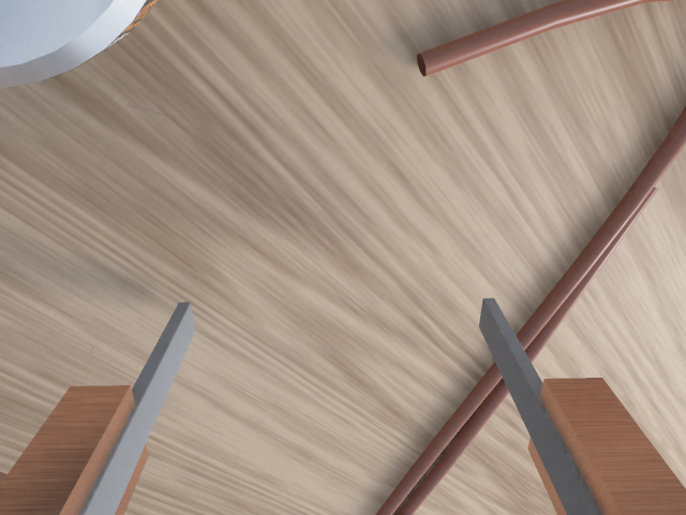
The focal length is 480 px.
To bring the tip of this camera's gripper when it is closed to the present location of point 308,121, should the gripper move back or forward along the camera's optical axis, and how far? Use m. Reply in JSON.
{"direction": "back", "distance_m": 0.018}

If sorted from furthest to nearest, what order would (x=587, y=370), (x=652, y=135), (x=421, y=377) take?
(x=587, y=370)
(x=421, y=377)
(x=652, y=135)

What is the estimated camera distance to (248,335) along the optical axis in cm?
17.7

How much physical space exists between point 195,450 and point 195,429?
1.2 cm

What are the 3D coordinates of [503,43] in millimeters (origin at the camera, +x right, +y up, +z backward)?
(46, 61, -137)

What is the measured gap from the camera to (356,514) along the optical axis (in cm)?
25.1

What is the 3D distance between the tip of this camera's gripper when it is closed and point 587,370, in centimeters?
14.4

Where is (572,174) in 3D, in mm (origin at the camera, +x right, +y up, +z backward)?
(83, 30, -173)

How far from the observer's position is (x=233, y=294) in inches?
6.57

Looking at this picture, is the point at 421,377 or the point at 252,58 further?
the point at 421,377

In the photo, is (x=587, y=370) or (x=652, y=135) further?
(x=587, y=370)

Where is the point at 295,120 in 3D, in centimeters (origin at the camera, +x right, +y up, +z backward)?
(-1.4, 4.0, -14.1)

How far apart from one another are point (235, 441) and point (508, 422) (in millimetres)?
133

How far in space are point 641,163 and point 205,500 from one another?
0.752ft

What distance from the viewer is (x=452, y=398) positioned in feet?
0.724

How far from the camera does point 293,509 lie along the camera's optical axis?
0.776ft

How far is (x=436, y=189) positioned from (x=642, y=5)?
0.269 ft

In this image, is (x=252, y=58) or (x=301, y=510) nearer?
(x=252, y=58)

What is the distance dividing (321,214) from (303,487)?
144mm

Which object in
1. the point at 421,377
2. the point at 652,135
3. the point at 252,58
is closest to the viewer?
the point at 252,58

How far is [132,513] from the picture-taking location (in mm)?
212

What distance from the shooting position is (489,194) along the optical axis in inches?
6.66

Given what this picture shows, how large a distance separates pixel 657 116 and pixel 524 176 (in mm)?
51

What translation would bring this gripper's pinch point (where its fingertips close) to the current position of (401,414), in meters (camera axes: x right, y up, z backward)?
(0.028, -0.053, -0.058)

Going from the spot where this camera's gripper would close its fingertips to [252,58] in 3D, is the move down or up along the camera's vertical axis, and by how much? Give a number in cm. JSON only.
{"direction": "up", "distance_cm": 7.3}

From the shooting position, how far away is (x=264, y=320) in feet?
0.575

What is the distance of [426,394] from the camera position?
215mm
